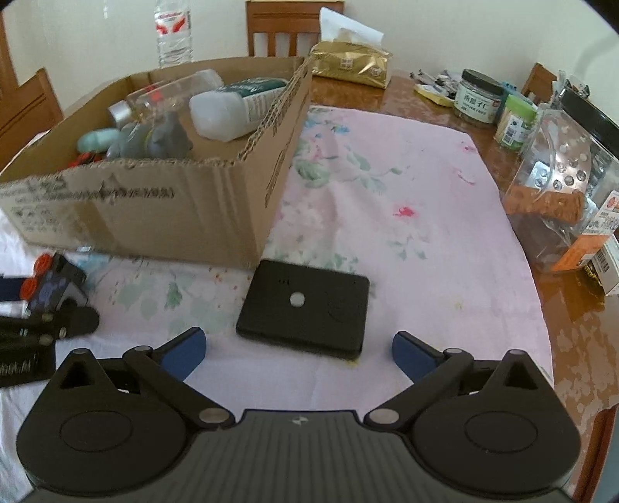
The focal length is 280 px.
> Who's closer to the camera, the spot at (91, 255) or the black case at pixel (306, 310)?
The black case at pixel (306, 310)
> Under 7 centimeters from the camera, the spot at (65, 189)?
Nope
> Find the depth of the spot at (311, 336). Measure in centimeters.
14.4 centimeters
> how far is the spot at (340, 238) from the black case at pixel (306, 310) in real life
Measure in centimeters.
6.2 centimeters
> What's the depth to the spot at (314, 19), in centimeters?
80.6 centimeters
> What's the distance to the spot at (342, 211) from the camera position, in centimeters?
20.8 centimeters
